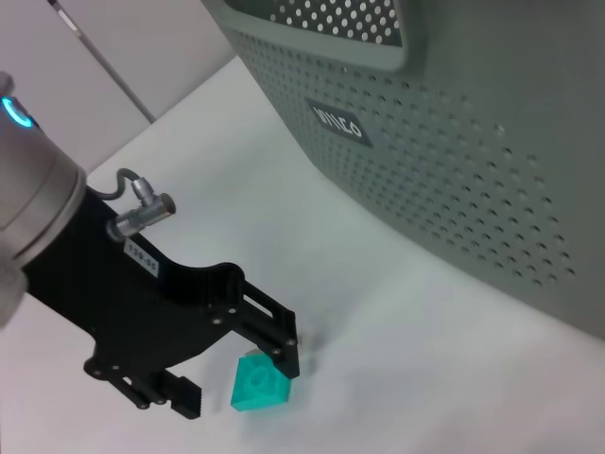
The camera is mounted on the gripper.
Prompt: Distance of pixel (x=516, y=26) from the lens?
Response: 14.5 centimeters

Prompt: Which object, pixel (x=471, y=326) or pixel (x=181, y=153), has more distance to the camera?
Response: pixel (x=181, y=153)

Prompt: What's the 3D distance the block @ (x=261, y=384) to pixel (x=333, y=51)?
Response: 18.9 centimeters

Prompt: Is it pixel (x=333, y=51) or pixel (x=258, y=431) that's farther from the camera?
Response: pixel (x=258, y=431)

